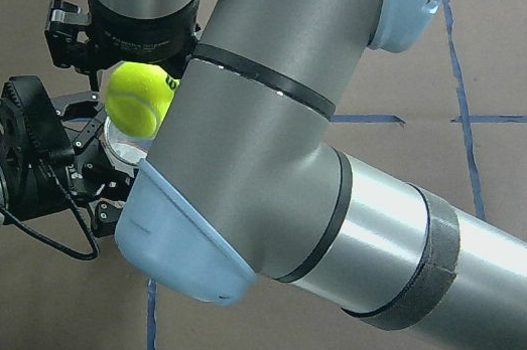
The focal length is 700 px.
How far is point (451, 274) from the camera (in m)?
0.354
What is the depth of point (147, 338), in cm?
79.6
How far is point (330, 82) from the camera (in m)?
0.322
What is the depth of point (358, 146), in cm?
88.9
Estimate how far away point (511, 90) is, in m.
0.916
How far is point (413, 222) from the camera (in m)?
0.349
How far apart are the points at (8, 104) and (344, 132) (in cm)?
48.7
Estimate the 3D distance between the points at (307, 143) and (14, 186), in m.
0.316
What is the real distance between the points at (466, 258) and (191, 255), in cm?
14.4
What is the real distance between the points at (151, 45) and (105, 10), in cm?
3.8
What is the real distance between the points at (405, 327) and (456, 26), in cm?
69.5
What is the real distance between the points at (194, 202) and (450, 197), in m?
0.633
